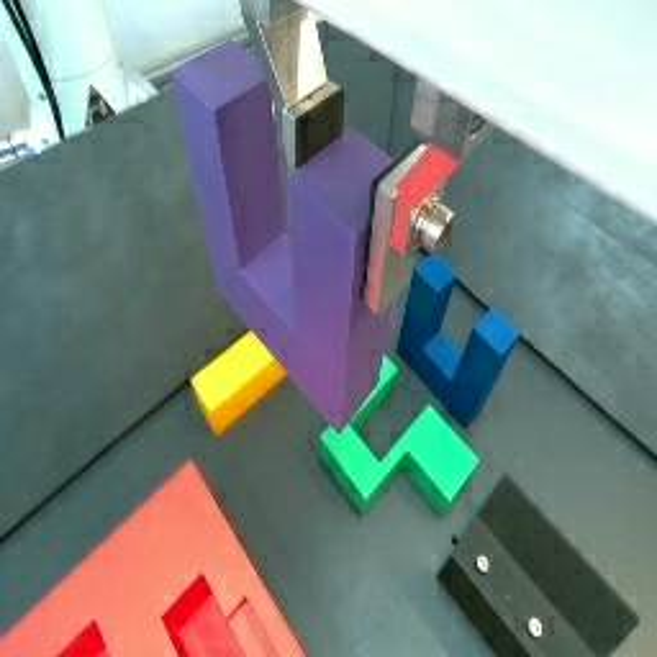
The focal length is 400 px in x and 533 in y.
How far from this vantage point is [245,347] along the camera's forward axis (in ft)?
1.351

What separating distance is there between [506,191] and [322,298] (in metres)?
0.389

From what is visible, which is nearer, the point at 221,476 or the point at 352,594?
the point at 352,594

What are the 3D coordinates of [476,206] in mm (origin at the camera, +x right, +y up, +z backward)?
(192, 116, -494)

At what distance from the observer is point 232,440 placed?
404 millimetres

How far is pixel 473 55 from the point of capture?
66 mm

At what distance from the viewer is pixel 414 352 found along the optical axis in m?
0.434

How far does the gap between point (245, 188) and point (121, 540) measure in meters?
0.233

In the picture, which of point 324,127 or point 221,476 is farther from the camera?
point 221,476

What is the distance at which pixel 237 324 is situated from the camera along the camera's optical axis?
460 millimetres

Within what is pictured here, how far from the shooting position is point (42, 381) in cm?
35.8

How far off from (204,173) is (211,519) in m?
0.206

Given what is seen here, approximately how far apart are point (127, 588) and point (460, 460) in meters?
0.284

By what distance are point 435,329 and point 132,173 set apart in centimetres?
32.4

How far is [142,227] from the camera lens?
0.397m

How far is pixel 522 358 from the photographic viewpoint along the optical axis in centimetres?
46.2

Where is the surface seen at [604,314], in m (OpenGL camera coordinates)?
(0.298, 0.013, -0.418)

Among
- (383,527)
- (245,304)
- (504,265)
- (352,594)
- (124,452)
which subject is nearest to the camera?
(245,304)

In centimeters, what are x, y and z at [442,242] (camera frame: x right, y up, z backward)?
(3.8, 2.1, -12.5)

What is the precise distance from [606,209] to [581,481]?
0.206 metres

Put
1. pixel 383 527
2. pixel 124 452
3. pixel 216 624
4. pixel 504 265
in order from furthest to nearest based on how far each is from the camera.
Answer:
pixel 504 265 → pixel 124 452 → pixel 383 527 → pixel 216 624

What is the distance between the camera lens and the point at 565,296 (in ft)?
1.446

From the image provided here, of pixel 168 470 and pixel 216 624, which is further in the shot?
pixel 168 470
